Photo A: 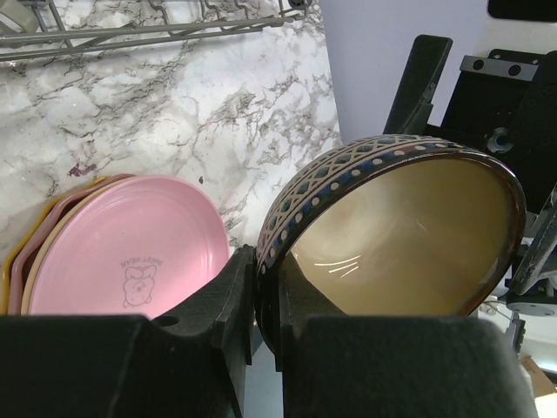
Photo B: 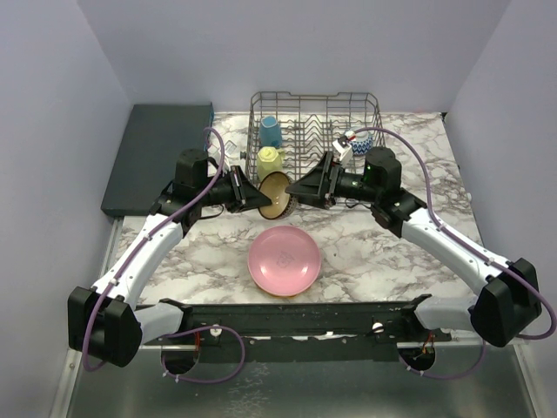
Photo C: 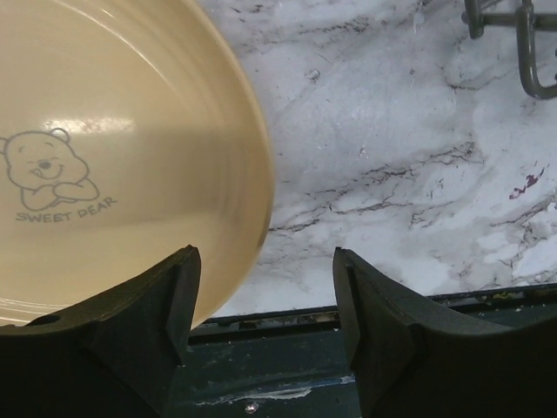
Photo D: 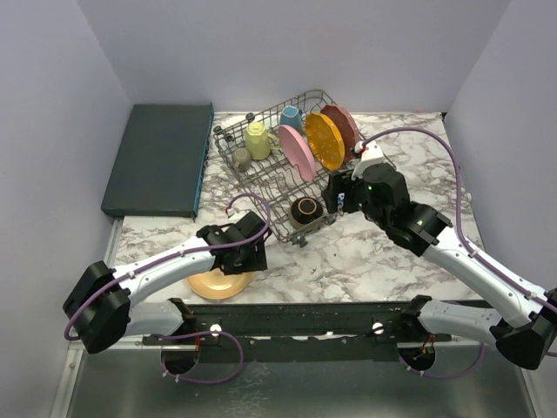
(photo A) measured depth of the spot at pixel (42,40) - 25.9 cm
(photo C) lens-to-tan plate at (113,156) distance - 15.6 cm
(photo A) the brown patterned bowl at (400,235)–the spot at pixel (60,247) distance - 21.3 cm
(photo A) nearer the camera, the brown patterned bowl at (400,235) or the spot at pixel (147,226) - The brown patterned bowl at (400,235)
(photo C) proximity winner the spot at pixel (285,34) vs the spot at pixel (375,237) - The spot at pixel (285,34)
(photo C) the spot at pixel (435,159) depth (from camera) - 19.1 cm
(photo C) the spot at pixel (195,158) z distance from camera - 16.4 cm
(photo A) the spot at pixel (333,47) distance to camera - 73.7 cm
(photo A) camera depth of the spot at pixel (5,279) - 24.0 cm
